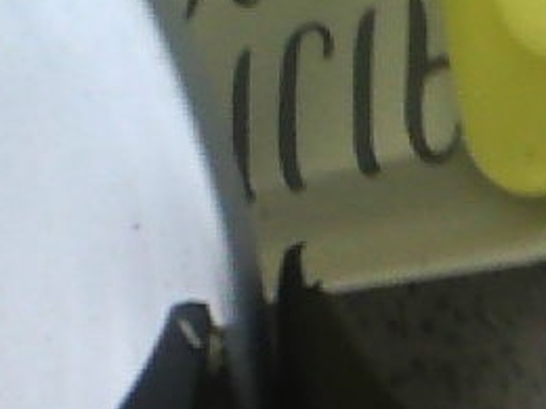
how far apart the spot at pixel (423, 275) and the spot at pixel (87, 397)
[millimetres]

Around 73 millimetres.

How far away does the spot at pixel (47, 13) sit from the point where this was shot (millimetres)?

That's 138 millimetres.

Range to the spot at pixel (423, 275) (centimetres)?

Around 19.6 centimetres.

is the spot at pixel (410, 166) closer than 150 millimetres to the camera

nope

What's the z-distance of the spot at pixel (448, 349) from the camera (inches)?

Roughly 7.7 inches from the viewpoint.

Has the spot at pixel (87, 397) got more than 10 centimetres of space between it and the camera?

yep

